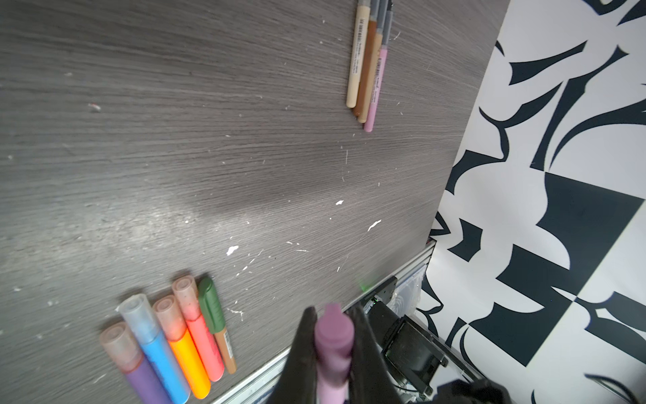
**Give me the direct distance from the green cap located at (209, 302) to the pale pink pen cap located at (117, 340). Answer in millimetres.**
58 millimetres

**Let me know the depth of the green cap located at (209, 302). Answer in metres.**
0.193 metres

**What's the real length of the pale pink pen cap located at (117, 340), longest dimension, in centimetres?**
3.6 centimetres

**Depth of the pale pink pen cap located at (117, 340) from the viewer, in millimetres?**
156 millimetres

